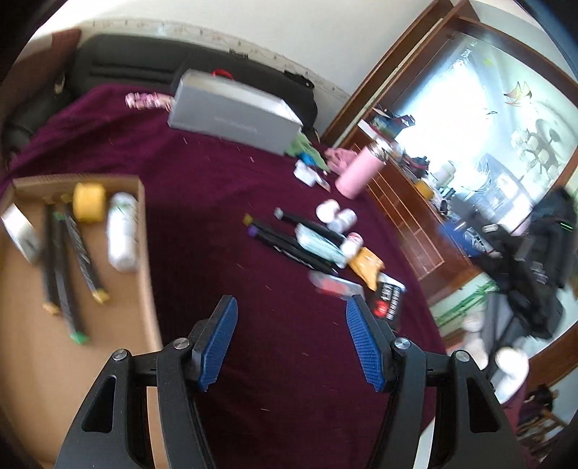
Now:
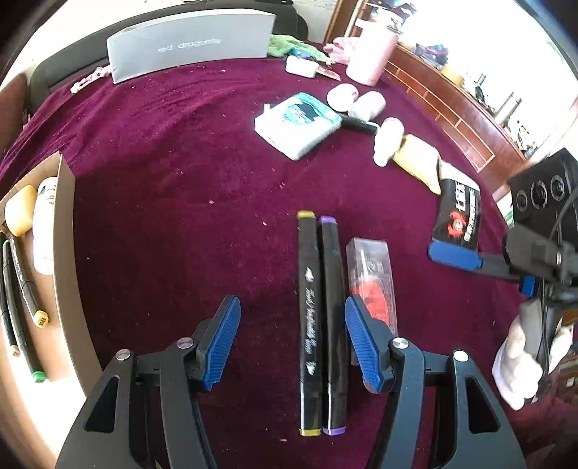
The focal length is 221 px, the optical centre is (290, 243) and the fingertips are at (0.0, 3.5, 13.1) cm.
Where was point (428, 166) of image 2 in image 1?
[371, 271]
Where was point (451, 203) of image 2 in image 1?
[378, 295]
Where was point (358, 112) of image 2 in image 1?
[334, 226]
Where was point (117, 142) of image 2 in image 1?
[176, 193]
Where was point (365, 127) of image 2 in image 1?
[337, 237]
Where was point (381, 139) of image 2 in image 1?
[345, 250]
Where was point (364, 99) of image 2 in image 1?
[341, 216]
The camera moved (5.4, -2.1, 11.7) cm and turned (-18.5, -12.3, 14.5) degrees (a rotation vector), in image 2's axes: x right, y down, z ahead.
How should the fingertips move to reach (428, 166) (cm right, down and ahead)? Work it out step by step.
Same point in image 1: (371, 271)
Lens distortion: too large to triangulate
Depth ≈ 20.8 cm
Right of the camera ≈ 16.0 cm
Down from the camera ≈ -8.9 cm
From the fingertips = (right, down, depth) - fingertips = (16.0, -8.9, 20.8) - (0.0, 3.5, 13.1) = (16.0, -12.4, 7.7) cm
Between the fingers? no
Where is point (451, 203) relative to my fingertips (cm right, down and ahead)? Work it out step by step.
Same point in image 1: (378, 295)
Lens distortion: too large to triangulate
Depth ≈ 19.2 cm
Right of the camera ≈ 17.5 cm
Down from the camera ≈ -4.4 cm
From the fingertips = (right, down, depth) - fingertips = (17.5, -4.4, 19.2) - (0.0, 3.5, 13.1) = (17.5, -7.9, 6.1) cm
Between the fingers? no
